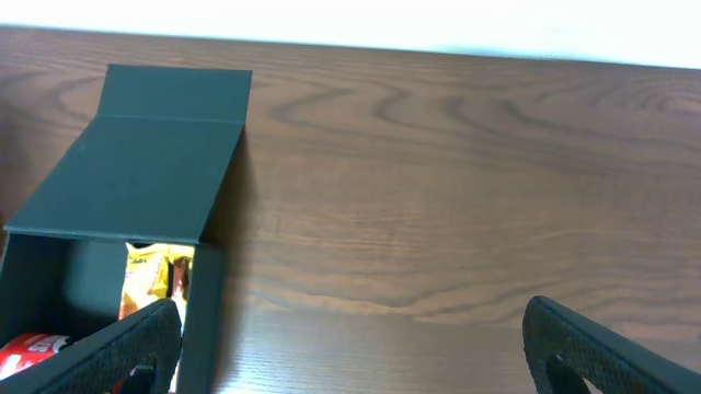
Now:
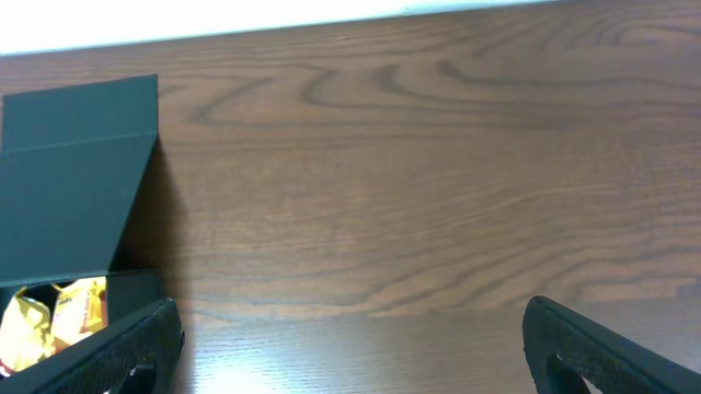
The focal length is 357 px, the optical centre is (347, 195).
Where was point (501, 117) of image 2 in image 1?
[552, 158]
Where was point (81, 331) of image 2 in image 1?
[148, 292]
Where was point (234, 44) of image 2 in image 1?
[320, 54]
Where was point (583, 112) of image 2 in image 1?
[626, 165]
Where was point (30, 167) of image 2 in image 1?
[119, 135]
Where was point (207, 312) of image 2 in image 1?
[263, 295]
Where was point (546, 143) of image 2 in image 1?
[590, 188]
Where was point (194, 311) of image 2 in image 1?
[251, 292]
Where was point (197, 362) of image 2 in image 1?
[246, 340]
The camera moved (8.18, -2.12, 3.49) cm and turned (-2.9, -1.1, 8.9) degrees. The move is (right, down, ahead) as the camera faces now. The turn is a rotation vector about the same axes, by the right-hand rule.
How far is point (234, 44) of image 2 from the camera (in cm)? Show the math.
In image 1: (320, 54)
Lens distortion: small
Without the rotation = (320, 54) rotated by (2.9, 1.1, -8.9) degrees = (303, 39)
Parallax in x = 303 - 234 = 69 px
Pixels from centre = 303 - 347 = -44 px
Depth = (focal length × move right - pixels from centre × move ahead) / parallax = (357 × 8.18 - (-44) × 3.49) / 69 = (2920.26 - (-153.56)) / 69 = 3073.82 / 69 = 44.5 cm
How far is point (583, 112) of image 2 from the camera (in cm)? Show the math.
In image 1: (626, 165)
Lens distortion: small
Without the rotation = (626, 165) rotated by (2.9, 1.1, -8.9) degrees = (630, 102)
Parallax in x = 630 - 583 = 47 px
Pixels from centre = 630 - 347 = 283 px
Depth = (focal length × move right - pixels from centre × move ahead) / parallax = (357 × 8.18 - 283 × 3.49) / 47 = (2920.26 - 987.67) / 47 = 1932.59 / 47 = 41.1 cm
